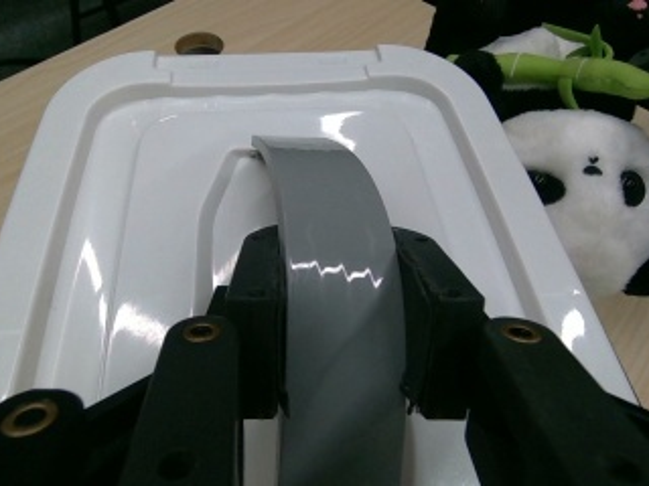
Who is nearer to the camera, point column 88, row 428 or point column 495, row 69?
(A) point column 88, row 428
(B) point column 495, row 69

(A)

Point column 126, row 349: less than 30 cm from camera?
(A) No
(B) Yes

(B)

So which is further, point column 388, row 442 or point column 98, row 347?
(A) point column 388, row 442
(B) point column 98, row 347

(B)

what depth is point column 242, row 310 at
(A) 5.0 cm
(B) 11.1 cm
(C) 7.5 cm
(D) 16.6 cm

(C)

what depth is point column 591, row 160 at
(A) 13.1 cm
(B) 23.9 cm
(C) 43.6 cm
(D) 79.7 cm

(B)

